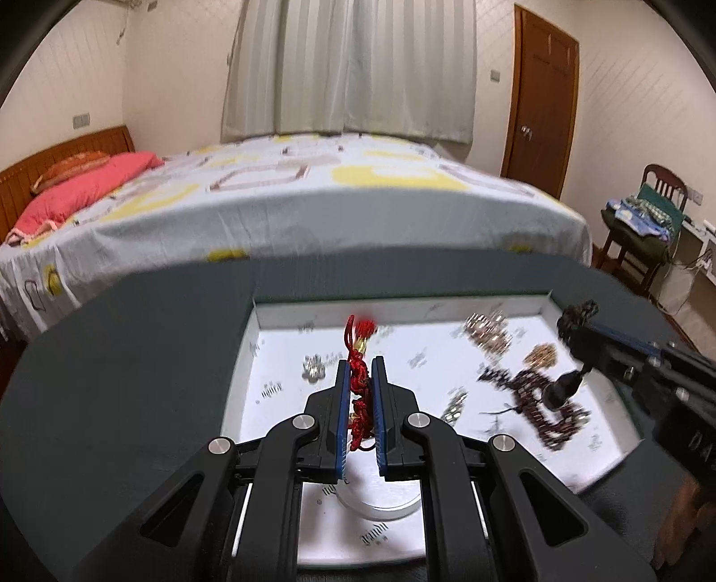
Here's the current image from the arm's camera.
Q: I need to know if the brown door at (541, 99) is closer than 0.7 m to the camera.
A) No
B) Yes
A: A)
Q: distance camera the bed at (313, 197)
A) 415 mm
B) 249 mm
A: A)
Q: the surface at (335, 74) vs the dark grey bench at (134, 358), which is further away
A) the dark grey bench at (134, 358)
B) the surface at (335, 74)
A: B)
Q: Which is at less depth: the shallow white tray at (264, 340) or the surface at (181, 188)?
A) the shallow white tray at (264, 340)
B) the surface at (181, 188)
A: A)
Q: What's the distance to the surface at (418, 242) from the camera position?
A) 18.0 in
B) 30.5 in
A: A)
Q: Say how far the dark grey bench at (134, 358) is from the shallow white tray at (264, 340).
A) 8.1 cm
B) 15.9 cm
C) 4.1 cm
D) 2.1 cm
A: B)
